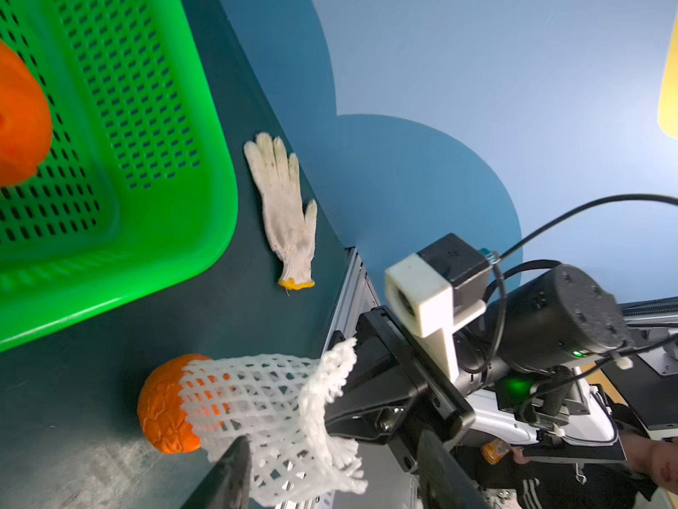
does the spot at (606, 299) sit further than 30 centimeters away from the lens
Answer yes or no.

No

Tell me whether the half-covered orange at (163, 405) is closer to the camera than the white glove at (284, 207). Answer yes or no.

Yes

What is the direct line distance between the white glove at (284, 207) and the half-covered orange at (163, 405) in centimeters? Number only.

27.4

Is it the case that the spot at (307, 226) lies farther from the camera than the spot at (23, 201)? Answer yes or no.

Yes

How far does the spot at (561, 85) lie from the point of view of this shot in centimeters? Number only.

40.2

